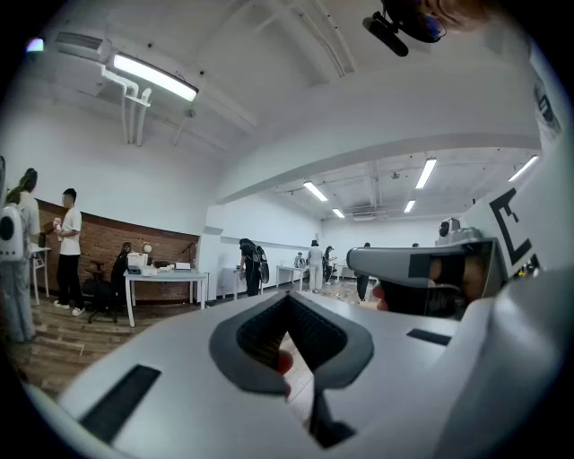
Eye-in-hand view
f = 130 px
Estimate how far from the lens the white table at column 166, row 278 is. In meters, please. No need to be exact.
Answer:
About 1.45 meters from the camera.
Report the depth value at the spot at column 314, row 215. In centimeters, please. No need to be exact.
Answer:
The spot at column 314, row 215 sits about 649 centimeters away.
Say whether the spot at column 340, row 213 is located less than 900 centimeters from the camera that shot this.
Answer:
yes
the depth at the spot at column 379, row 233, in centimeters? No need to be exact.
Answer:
It's roughly 529 centimeters from the lens.
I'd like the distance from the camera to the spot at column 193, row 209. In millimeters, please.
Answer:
The spot at column 193, row 209 sits about 2320 millimeters away.
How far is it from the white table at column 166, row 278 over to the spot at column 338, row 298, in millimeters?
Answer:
My estimate is 3946 millimeters.
